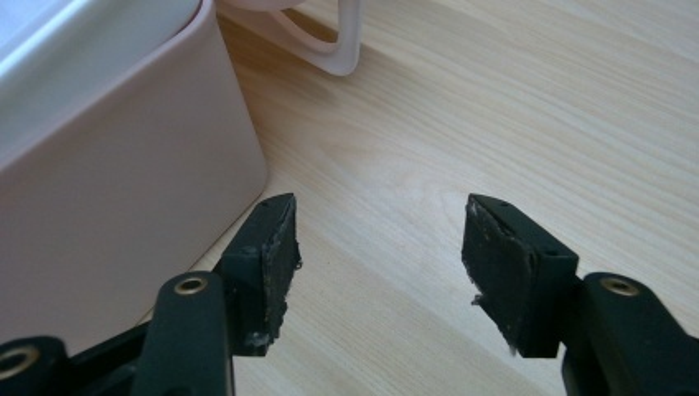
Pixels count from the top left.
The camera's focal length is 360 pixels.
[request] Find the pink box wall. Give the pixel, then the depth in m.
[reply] (116,190), 0.128 meters
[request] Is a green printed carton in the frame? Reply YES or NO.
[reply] NO
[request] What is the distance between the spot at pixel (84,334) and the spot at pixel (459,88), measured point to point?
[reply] ~0.272 meters
